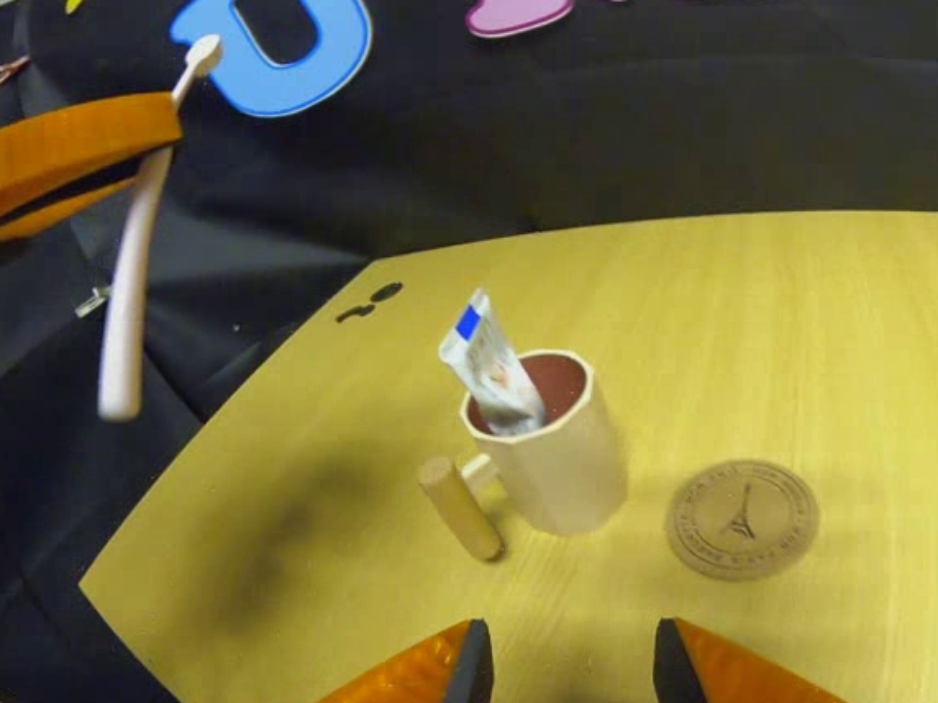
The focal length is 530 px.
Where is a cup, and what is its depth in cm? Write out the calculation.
Location: (561, 471)
Edges: (427, 491), (611, 422)
Span in the image = √((611 − 427)² + (491 − 422)²) = 197 px
True span ≈ 10.6 cm
Depth = focal length × true span ÷ span in the image = 530 × 10.6 ÷ 197 = 28.5 cm
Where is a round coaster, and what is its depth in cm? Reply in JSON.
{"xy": [743, 515], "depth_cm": 28.7}
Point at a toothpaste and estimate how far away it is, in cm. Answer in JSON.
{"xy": [481, 359], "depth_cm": 24.6}
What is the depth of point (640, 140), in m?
0.543
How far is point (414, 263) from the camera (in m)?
0.788
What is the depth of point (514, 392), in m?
0.266
